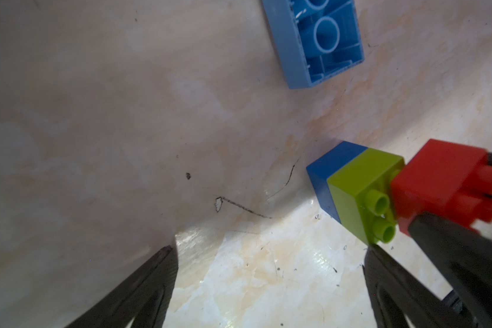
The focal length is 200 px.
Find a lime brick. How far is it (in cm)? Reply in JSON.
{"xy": [364, 184], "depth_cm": 9.0}
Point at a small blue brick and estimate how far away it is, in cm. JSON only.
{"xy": [328, 169], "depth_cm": 10.9}
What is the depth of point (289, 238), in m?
0.124
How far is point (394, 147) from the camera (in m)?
0.146
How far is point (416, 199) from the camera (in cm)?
7.8
